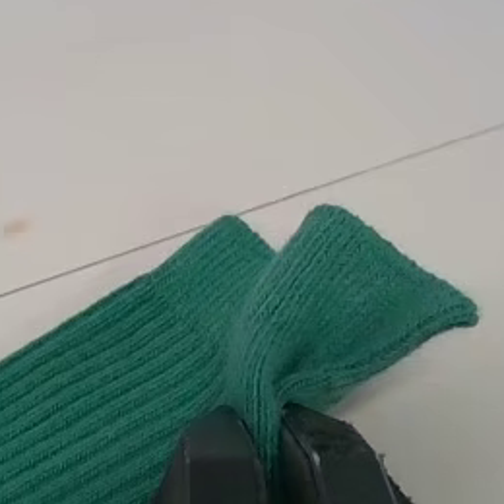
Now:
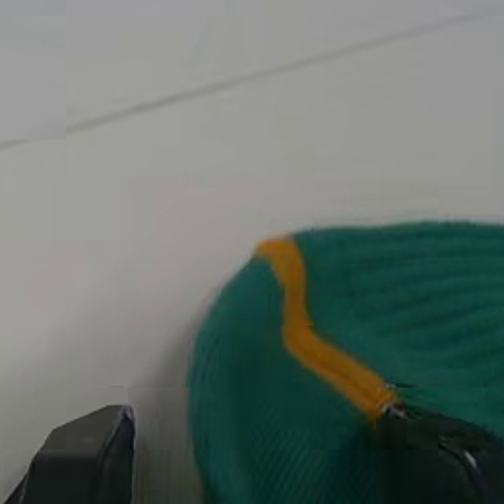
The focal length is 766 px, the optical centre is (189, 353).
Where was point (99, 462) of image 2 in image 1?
on the gripper
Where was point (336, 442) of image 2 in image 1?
moved
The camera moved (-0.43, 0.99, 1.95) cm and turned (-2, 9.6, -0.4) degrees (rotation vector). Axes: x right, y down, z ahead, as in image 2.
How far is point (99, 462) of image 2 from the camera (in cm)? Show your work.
Same point in image 1: it moves with the camera, so can't triangulate
Depth ≈ 7.5 cm
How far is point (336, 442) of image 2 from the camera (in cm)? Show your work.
Same point in image 1: it moved, so can't triangulate
Depth ≈ 9.5 cm
